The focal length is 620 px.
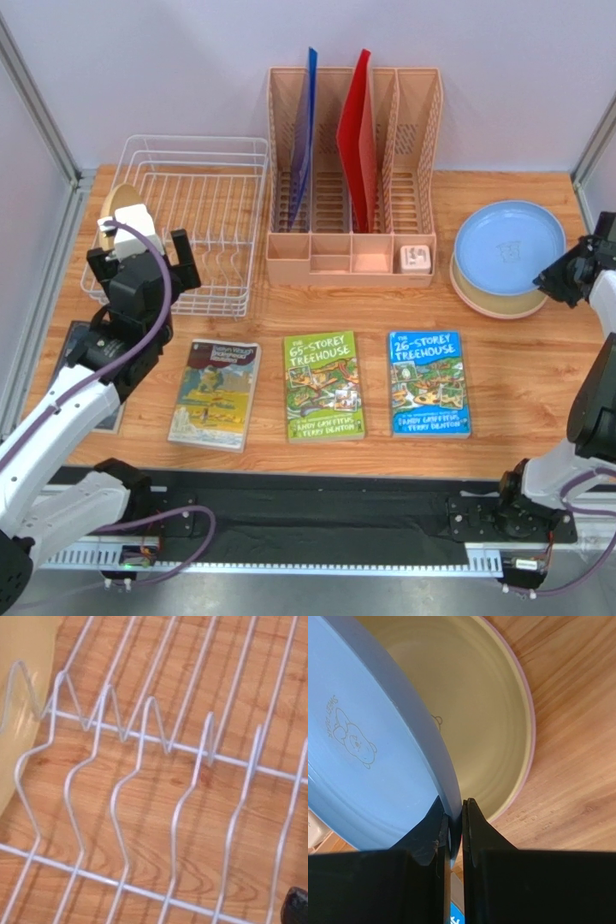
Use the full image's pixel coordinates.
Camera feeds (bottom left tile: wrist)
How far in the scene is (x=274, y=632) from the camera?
0.527m

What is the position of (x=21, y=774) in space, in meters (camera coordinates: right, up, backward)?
(-0.093, -0.003, -0.429)

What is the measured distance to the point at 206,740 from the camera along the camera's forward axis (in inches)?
18.25

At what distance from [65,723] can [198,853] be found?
13.9cm

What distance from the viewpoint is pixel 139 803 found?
1.423 ft

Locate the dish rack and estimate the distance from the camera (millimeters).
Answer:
[200, 804], 437 millimeters

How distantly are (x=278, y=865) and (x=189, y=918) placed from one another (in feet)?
0.231

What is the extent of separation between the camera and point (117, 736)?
462 mm

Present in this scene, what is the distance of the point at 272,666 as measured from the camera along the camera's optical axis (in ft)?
1.667

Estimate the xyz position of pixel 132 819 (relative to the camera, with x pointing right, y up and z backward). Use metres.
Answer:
(-0.016, -0.034, -0.427)

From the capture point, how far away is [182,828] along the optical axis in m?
0.427

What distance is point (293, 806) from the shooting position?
44.0cm

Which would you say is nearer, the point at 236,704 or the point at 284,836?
the point at 284,836

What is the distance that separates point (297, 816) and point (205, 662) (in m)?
0.146

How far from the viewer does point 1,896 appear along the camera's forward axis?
1.272ft
